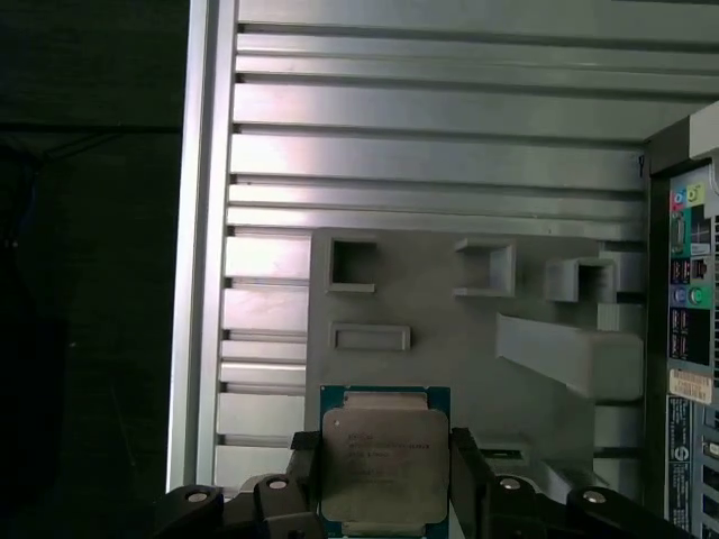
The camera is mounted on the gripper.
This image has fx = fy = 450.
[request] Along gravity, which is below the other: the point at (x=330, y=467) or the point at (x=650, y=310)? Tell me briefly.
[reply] The point at (x=650, y=310) is lower.
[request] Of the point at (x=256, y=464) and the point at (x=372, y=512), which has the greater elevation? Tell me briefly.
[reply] It's the point at (x=372, y=512).
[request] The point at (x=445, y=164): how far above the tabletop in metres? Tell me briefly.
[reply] It's 0.000 m up.
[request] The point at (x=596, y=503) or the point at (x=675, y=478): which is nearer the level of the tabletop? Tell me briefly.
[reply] It's the point at (x=675, y=478).
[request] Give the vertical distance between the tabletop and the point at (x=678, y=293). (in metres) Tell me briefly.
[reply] Its height is 0.028 m.
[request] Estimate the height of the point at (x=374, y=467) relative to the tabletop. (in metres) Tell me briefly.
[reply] Its height is 0.192 m.
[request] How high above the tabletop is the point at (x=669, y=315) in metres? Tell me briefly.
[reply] Its height is 0.019 m.
